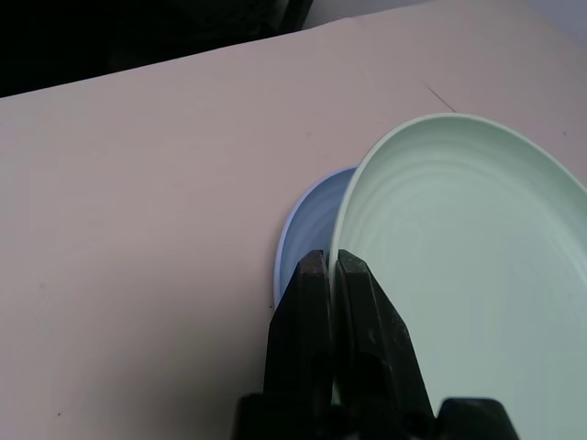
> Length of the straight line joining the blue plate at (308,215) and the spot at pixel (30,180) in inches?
5.6
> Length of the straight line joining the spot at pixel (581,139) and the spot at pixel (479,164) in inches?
15.3
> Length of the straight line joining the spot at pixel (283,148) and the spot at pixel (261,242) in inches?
3.1
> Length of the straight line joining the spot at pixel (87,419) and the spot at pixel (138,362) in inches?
1.0
